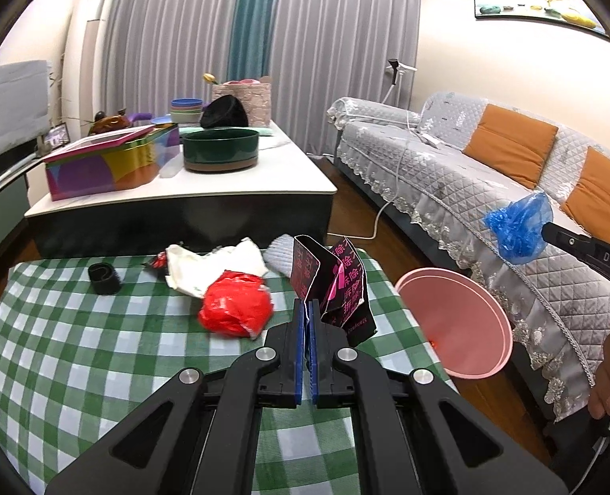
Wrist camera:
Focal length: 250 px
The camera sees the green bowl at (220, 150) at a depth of 35.1 cm.
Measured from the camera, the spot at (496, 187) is 56.2 cm away.
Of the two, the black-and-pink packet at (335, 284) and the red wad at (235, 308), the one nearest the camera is the black-and-pink packet.
